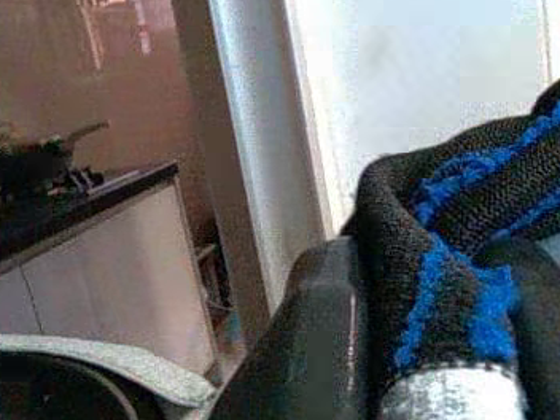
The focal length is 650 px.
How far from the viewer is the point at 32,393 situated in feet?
1.211

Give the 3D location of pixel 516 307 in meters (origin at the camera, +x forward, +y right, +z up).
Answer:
(0.068, 0.026, -0.011)

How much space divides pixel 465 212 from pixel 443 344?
1.07 inches

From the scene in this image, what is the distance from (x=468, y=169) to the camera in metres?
0.088

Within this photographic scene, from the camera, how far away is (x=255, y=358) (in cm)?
7.0

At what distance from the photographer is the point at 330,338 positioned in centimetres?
6.6

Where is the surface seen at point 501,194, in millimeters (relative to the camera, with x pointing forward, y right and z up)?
(85, 30, 2)

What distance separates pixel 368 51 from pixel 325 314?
30.0 cm

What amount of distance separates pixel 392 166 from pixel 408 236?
0.023 m

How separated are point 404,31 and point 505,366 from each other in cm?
30.6

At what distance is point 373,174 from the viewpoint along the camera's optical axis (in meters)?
0.096

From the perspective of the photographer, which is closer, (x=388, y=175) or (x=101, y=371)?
(x=388, y=175)

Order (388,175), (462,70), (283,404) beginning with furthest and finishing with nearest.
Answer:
(462,70) → (388,175) → (283,404)

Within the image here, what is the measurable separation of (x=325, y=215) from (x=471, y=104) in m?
0.103

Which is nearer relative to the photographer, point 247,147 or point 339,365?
point 339,365

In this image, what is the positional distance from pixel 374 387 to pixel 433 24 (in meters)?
0.306

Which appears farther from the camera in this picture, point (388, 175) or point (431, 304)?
point (388, 175)

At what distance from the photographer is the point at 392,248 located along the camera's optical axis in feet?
0.248

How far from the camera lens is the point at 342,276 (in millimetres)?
76

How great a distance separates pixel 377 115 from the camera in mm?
357

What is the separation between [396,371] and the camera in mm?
63

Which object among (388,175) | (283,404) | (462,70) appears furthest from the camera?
(462,70)

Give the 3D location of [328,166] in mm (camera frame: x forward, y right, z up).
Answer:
(365, 28, 25)
